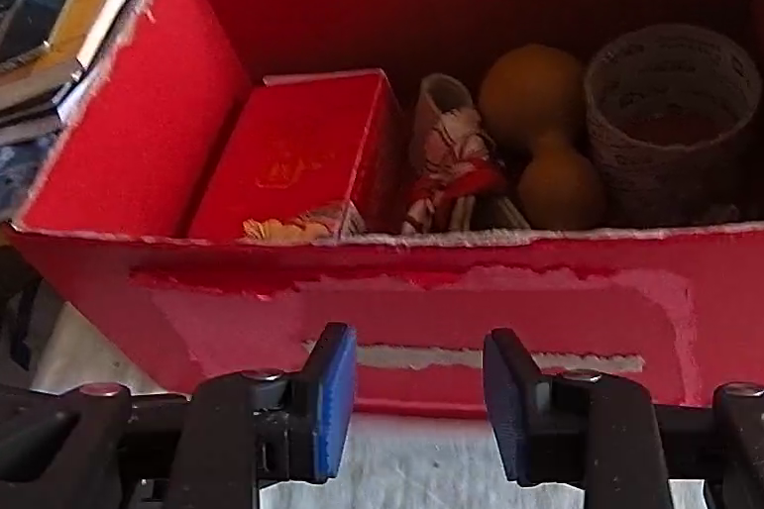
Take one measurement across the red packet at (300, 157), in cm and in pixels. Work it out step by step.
Physical span ≈ 8.1 cm
Edge pixels: (220, 157), (396, 157)
Span in pixels = 396 - 220 = 176 px
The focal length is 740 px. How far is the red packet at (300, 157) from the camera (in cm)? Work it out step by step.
Distance = focal length · physical span / span in pixels = 740 · 8.1 / 176 = 34.1 cm
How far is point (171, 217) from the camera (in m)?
0.302
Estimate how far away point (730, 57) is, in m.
0.284
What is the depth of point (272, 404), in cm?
9.0
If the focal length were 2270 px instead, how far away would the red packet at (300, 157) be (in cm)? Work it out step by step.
Distance = focal length · physical span / span in pixels = 2270 · 8.1 / 176 = 104.5 cm
